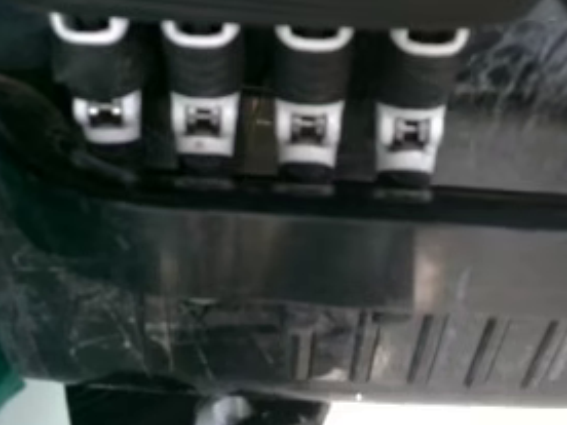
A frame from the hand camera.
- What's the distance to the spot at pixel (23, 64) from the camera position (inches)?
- 5.9 inches.
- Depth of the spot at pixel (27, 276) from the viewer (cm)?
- 20.4 centimetres.
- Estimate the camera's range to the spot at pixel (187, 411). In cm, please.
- 25.6 centimetres.
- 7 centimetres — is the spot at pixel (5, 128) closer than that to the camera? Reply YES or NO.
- NO.
